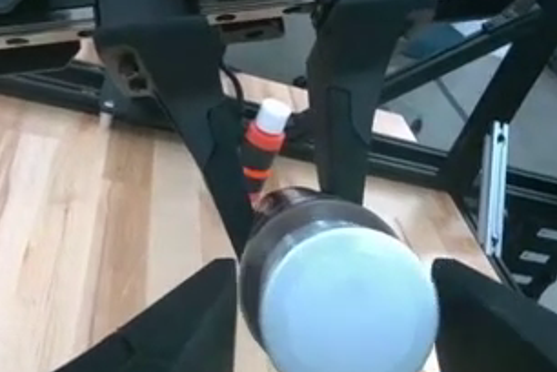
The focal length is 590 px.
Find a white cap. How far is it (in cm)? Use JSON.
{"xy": [350, 294], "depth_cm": 8.7}
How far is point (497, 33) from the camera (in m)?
0.613
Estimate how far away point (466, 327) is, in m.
0.089
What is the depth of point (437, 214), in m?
0.677
